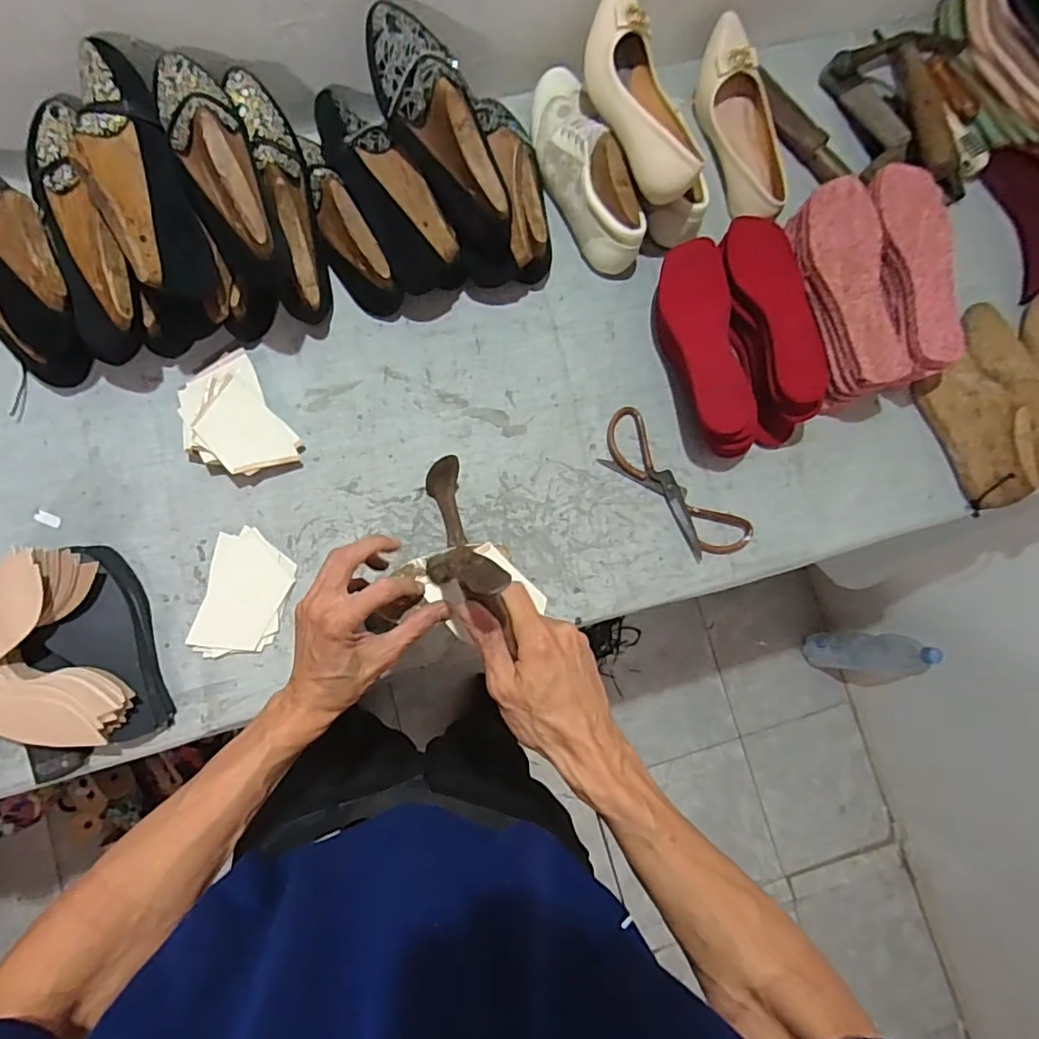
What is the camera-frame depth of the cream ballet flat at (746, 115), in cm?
72.9
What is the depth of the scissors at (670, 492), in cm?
69.0
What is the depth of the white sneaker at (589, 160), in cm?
70.1
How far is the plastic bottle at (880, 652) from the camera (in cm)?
130.5
